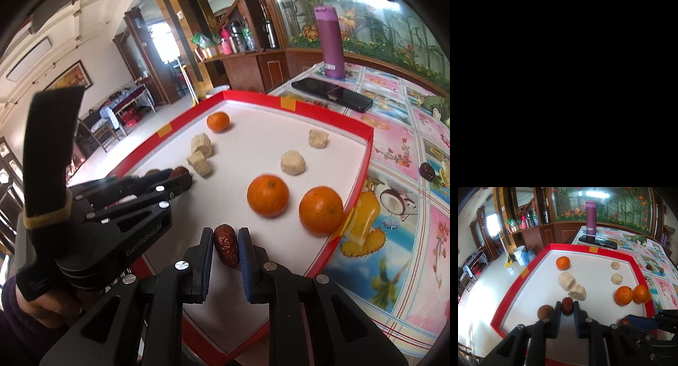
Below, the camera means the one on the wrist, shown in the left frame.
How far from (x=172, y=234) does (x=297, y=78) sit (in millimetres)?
418

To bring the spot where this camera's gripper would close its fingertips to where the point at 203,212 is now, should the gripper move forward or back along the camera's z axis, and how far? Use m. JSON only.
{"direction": "forward", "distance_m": 0.028}

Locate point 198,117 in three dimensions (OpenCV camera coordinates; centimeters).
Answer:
(-4.3, -12.0, 27.6)

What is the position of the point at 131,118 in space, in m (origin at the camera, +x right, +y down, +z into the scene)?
(-2.062, -1.543, 3.271)

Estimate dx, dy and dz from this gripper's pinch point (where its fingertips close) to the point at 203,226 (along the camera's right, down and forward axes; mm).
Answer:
(-19, -4, 18)

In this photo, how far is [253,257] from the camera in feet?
0.28

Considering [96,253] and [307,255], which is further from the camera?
[307,255]

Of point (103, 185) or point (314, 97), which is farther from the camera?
point (314, 97)

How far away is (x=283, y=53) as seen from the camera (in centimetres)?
101.4

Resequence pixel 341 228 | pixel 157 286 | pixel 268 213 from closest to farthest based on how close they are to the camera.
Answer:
pixel 157 286 < pixel 341 228 < pixel 268 213

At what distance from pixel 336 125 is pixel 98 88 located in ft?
16.66

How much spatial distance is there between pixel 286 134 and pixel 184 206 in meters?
0.15

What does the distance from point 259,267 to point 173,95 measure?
3836 mm

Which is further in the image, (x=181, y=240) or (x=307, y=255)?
(x=181, y=240)

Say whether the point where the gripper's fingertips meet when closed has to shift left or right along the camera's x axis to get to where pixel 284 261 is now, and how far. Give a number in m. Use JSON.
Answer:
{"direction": "right", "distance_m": 0.042}

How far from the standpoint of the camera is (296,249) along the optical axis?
0.374ft

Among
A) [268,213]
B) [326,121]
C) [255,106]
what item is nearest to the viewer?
[268,213]

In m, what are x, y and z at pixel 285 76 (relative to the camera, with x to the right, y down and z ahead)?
(0.516, -0.938, 1.169)

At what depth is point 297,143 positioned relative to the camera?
182 millimetres

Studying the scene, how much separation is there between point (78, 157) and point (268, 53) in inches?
165.54

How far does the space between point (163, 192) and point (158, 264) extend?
6.4cm

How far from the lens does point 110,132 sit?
9.111ft

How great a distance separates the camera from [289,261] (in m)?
0.11

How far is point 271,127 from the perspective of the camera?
0.695 feet

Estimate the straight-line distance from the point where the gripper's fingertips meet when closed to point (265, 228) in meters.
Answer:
0.03

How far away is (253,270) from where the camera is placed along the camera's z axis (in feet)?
0.25

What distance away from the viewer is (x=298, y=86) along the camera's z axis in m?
0.29
